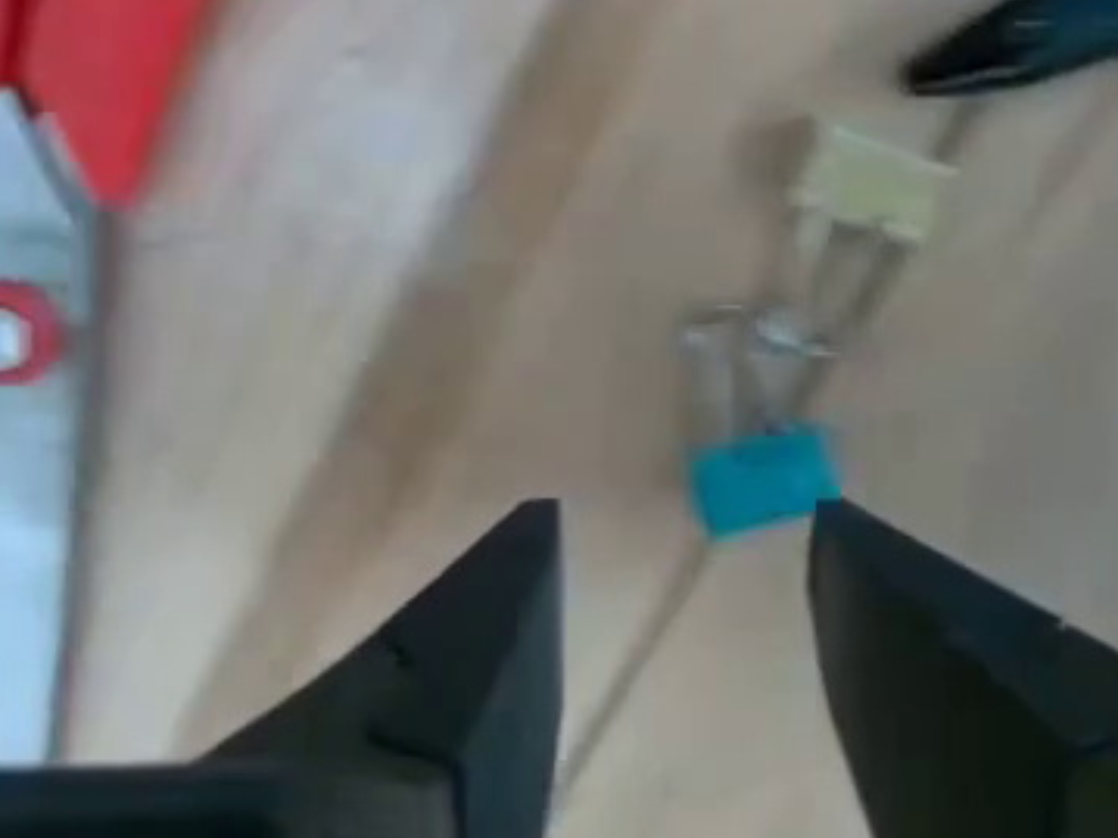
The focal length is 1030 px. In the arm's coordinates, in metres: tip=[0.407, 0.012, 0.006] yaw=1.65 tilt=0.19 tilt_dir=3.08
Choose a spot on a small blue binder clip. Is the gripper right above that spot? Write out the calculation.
Small blue binder clip: at (758, 481)
Where the gripper would land: (705, 528)
Error right in the picture ≈ 0.005 m
Error up in the picture ≈ 0.006 m
Picture right, in the arm's axes = (cos(yaw), sin(yaw)) = (cos(1.65), sin(1.65)) = (-0.079, 0.997)
Picture up, in the arm's axes = (-sin(yaw), cos(yaw)) = (-0.997, -0.079)
Move = error right · picture right + error up · picture up = 0.005 · (-0.079, 0.997) + 0.006 · (-0.997, -0.079) = (-0.006, 0.005) m
Goal = tip + move = (0.407, 0.012) + (-0.006, 0.005) = (0.401, 0.017) m
Length of the move = √((-0.006)² + 0.005²) = 0.008 m
Lined up (within 0.02 m)? 0.008 < 0.02, so yes
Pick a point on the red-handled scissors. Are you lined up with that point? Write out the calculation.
Red-handled scissors: at (14, 185)
Where the gripper would land: (705, 528)
Error right in the picture ≈ -0.071 m
Error up in the picture ≈ 0.039 m
Picture right, in the arm's axes = (cos(yaw), sin(yaw)) = (cos(1.65), sin(1.65)) = (-0.079, 0.997)
Picture up, in the arm's axes = (-sin(yaw), cos(yaw)) = (-0.997, -0.079)
Move = error right · picture right + error up · picture up = -0.071 · (-0.079, 0.997) + 0.039 · (-0.997, -0.079) = (-0.033, -0.074) m
Goal = tip + move = (0.407, 0.012) + (-0.033, -0.074) = (0.374, -0.062) m
Length of the move = √((-0.033)² + (-0.074)²) = 0.081 m
Lined up (within 0.02 m)? 0.081 ≥ 0.02, so no
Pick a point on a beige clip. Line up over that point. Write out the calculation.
Beige clip: at (870, 182)
Where the gripper would land: (705, 528)
Error right in the picture ≈ 0.018 m
Error up in the picture ≈ 0.039 m
Picture right, in the arm's axes = (cos(yaw), sin(yaw)) = (cos(1.65), sin(1.65)) = (-0.079, 0.997)
Picture up, in the arm's axes = (-sin(yaw), cos(yaw)) = (-0.997, -0.079)
Move = error right · picture right + error up · picture up = 0.018 · (-0.079, 0.997) + 0.039 · (-0.997, -0.079) = (-0.040, 0.015) m
Goal = tip + move = (0.407, 0.012) + (-0.040, 0.015) = (0.367, 0.027) m
Length of the move = √((-0.040)² + 0.015²) = 0.043 m
Lined up before moving (within 0.02 m)? 0.043 ≥ 0.02, so no
